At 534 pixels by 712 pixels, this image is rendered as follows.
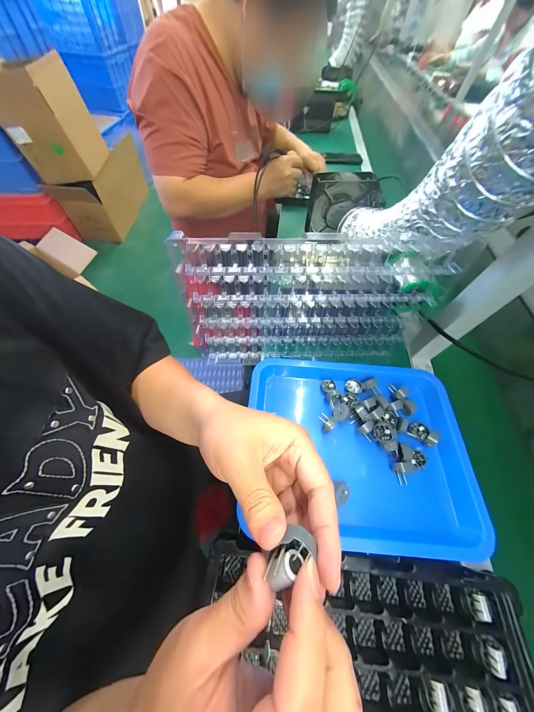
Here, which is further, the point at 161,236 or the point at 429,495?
the point at 161,236

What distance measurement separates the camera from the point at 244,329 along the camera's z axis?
1.268 ft

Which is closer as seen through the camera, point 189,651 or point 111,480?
point 189,651

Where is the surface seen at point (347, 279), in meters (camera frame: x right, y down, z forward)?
(0.113, -0.107, 0.318)

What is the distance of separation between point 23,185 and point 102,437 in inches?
82.17

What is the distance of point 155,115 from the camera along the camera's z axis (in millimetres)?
477

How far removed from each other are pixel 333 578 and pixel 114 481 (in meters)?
0.215

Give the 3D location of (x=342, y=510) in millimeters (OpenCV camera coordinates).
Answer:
(109, 223, 327)

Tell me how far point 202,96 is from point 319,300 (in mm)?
560

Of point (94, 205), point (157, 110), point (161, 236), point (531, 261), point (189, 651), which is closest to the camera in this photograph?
point (189, 651)

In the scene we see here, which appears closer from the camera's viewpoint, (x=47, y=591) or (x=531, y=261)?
(x=47, y=591)

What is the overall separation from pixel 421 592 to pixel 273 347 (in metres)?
0.391

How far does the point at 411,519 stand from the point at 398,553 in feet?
0.173

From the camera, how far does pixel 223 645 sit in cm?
11.3

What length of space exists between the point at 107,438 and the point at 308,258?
1.000ft

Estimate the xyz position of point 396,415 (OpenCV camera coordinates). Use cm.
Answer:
(21.8, 9.9, 38.0)

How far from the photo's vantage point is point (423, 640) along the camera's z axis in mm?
265

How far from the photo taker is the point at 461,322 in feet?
1.180

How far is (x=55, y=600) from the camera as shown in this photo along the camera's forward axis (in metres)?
0.183

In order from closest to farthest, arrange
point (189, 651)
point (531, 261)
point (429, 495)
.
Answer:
point (189, 651) < point (531, 261) < point (429, 495)

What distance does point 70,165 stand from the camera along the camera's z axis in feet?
4.372

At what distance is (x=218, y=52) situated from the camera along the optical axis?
20.45 inches

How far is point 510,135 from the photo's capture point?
0.186 metres
